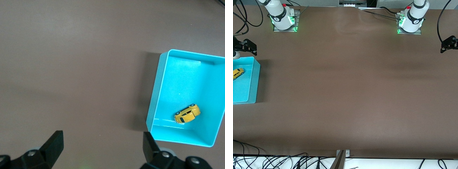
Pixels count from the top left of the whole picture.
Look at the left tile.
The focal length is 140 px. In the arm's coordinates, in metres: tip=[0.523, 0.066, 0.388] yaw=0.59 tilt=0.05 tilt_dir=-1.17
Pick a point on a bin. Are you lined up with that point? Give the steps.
Bin: at (154, 98)
Where the gripper would land: (110, 83)
Offset right in the image ≈ 0.162 m
Offset up in the image ≈ -0.048 m
Image right, in the arm's axes = (cos(yaw), sin(yaw)) = (cos(0.59), sin(0.59)) = (0.831, 0.556)
Image up, in the arm's axes = (-sin(yaw), cos(yaw)) = (-0.556, 0.831)
Move = offset right * image right + offset up * image up = 0.162 * (0.831, 0.556) + (-0.048) * (-0.556, 0.831) = (0.161, 0.050) m
New position = tip + move = (0.523, 0.066) + (0.161, 0.050) = (0.684, 0.116) m
Distance to move = sqrt(0.161^2 + 0.050^2) = 0.169 m
Lined up (within 0.02 m)? 0.169 >= 0.02, so no
